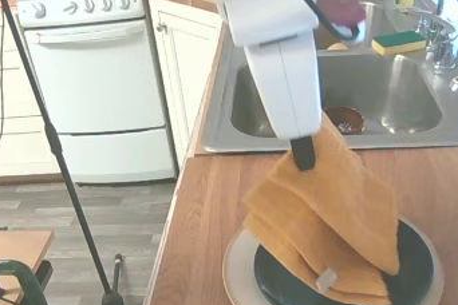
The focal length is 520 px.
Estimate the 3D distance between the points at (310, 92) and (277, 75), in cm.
2.8
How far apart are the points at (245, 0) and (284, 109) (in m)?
0.086
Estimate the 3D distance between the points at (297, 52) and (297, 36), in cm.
1.3
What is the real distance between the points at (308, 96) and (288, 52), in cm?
3.7
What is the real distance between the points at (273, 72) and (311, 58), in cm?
2.9
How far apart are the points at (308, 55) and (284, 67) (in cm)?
1.9
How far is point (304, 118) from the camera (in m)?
0.396
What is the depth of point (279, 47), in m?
0.378
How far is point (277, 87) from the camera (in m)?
0.385
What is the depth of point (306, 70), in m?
0.378
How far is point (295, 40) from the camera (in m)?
0.378
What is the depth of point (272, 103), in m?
0.391
